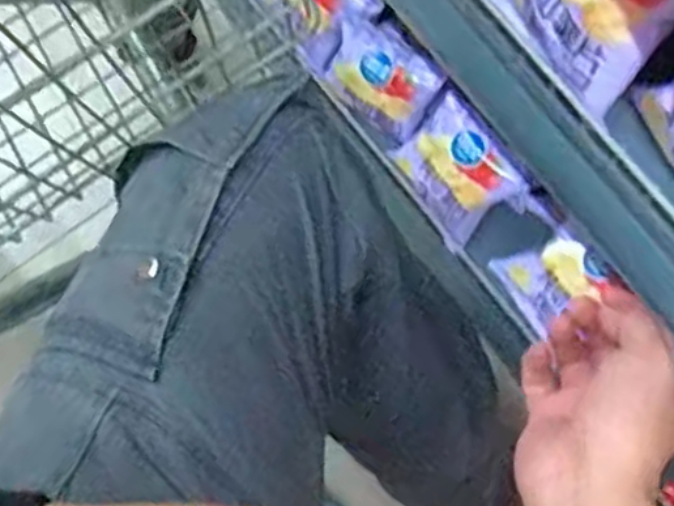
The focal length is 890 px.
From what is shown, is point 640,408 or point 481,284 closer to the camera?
point 640,408

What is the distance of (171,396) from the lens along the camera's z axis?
1.522ft

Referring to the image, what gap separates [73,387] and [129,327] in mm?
41

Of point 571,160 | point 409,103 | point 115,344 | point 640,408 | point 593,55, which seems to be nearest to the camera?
point 640,408

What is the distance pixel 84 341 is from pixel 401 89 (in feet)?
1.448

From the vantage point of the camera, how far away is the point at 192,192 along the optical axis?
1.701 feet

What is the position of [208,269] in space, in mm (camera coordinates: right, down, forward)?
(-71, 9, 494)

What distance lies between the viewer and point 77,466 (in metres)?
0.436

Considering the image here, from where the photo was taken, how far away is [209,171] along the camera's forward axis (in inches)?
20.47

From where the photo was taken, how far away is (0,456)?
1.504 ft

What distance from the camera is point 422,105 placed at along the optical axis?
86.2 centimetres

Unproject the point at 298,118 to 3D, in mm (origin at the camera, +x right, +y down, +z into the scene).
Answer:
(-24, -84, 557)

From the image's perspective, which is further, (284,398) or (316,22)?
(316,22)

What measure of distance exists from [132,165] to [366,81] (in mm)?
325

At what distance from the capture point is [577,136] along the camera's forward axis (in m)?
0.579

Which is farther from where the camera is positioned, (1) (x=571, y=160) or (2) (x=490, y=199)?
(2) (x=490, y=199)

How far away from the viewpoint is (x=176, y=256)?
486 mm

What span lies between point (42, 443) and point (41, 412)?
0.063 ft

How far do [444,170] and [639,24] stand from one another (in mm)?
353

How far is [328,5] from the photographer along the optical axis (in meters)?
0.848

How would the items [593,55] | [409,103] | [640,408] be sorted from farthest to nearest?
[409,103], [593,55], [640,408]

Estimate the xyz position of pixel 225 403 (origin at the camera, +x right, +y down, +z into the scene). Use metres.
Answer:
(-0.060, 0.081, 0.482)

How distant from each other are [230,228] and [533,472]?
216mm
